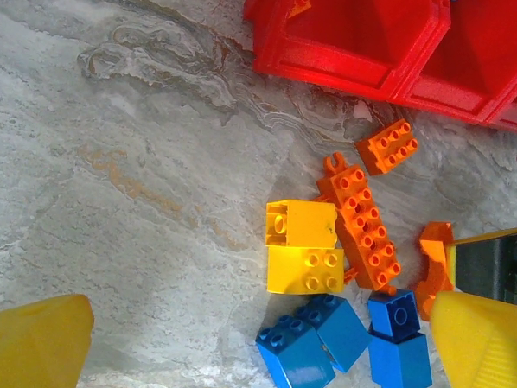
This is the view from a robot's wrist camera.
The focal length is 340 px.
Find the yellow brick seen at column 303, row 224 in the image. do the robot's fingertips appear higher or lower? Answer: lower
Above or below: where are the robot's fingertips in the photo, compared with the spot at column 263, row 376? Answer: above
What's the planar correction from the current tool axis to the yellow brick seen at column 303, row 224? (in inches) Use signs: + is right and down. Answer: (1.2, 1.9)
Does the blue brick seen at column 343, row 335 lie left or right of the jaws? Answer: right
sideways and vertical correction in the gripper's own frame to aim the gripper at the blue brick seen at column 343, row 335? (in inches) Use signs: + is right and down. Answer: (2.3, 4.7)
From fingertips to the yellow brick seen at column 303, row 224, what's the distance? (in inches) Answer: 5.4
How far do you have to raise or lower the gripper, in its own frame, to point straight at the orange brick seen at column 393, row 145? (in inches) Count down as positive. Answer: 0.9
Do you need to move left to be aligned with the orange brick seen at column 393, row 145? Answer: no
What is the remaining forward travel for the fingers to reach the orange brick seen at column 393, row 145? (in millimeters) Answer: 207
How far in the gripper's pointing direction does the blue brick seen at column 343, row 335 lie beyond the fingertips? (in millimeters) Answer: 94
